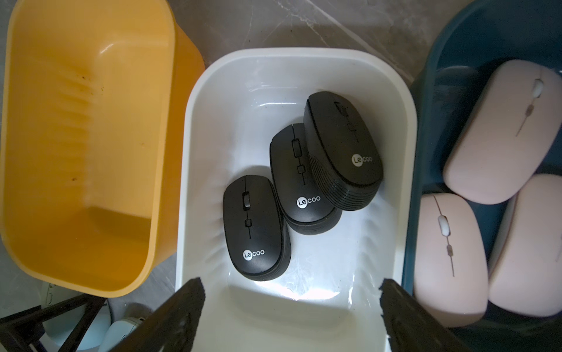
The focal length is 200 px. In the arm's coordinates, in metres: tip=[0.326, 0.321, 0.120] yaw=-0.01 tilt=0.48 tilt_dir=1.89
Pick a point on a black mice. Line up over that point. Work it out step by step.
Black mice: pixel (311, 214)
Going straight down, the gripper lands at: (301, 234)
Offset right in the image ≈ 0.010 m
Offset up in the image ≈ 0.019 m
Image right, in the arm's axes = (cos(yaw), sin(yaw)) = (cos(-0.01), sin(-0.01)) = (1.000, -0.010)
Image up, in the arm's axes = (-sin(yaw), cos(yaw)) = (0.010, 1.000)
Move = offset right × image right + offset up × image up = 0.010 × (1.000, -0.010) + 0.019 × (0.010, 1.000) = (0.010, 0.019) m
Goal = tip + move = (0.326, 0.321) + (0.010, 0.019) = (0.336, 0.340) m
Distance to move = √(0.010² + 0.019²) = 0.021 m
Lined up before moving (within 0.02 m)? 0.021 ≥ 0.02, so no
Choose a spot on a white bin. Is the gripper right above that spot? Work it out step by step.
White bin: pixel (315, 309)
Going straight down, the gripper lands at: (301, 234)
Offset right in the image ≈ 0.013 m
Offset up in the image ≈ -0.080 m
Image right, in the arm's axes = (cos(yaw), sin(yaw)) = (cos(-0.01), sin(-0.01)) = (1.000, -0.010)
Image up, in the arm's axes = (-sin(yaw), cos(yaw)) = (0.010, 1.000)
Move = offset right × image right + offset up × image up = 0.013 × (1.000, -0.010) + (-0.080) × (0.010, 1.000) = (0.012, -0.080) m
Goal = tip + move = (0.326, 0.321) + (0.012, -0.080) = (0.338, 0.241) m
Distance to move = √(0.012² + (-0.080)²) = 0.081 m
Lined up (within 0.02 m)? 0.081 ≥ 0.02, so no
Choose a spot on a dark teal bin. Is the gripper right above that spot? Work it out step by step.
Dark teal bin: pixel (498, 31)
Going straight down, the gripper lands at: (301, 234)
Offset right in the image ≈ 0.141 m
Offset up in the image ≈ 0.146 m
Image right, in the arm's axes = (cos(yaw), sin(yaw)) = (cos(-0.01), sin(-0.01)) = (1.000, -0.010)
Image up, in the arm's axes = (-sin(yaw), cos(yaw)) = (0.010, 1.000)
Move = offset right × image right + offset up × image up = 0.141 × (1.000, -0.010) + 0.146 × (0.010, 1.000) = (0.142, 0.145) m
Goal = tip + move = (0.326, 0.321) + (0.142, 0.145) = (0.468, 0.466) m
Distance to move = √(0.142² + 0.145²) = 0.203 m
Lined up (within 0.02 m)? 0.203 ≥ 0.02, so no
